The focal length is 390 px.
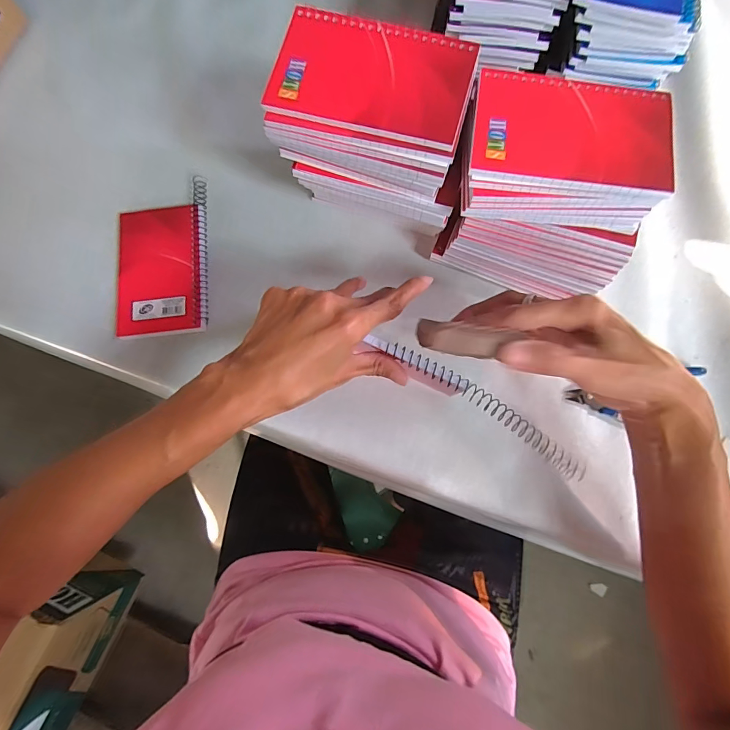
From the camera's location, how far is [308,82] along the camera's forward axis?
10.52 inches

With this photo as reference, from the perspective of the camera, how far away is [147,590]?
115.9 cm

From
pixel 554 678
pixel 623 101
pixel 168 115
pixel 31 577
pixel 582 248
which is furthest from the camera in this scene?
pixel 554 678

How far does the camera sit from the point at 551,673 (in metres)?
1.091

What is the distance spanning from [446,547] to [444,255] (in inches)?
13.45

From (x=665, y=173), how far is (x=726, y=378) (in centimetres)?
21.4

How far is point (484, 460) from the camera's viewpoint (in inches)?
13.62

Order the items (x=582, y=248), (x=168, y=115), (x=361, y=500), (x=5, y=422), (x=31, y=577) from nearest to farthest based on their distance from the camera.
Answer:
(x=31, y=577) < (x=582, y=248) < (x=168, y=115) < (x=361, y=500) < (x=5, y=422)

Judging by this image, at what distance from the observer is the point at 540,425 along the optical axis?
14.14 inches

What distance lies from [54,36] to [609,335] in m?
0.650

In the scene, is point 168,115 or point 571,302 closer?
point 571,302

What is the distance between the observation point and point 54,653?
2.501 feet

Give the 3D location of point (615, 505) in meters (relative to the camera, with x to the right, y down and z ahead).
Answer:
(0.215, 0.121, 0.337)

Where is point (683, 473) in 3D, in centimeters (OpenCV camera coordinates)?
(20.4, 6.9, 25.2)

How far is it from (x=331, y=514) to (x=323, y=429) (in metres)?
0.235

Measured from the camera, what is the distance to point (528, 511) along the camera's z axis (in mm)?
337

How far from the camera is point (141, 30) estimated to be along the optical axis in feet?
1.468

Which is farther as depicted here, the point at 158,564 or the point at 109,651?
the point at 158,564

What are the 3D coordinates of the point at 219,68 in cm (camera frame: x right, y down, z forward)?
(-16.4, -33.4, 44.2)

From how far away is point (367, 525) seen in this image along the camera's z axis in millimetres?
582

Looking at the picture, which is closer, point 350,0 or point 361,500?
point 350,0

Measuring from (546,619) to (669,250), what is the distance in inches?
44.80

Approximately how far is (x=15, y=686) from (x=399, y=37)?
109.9 cm
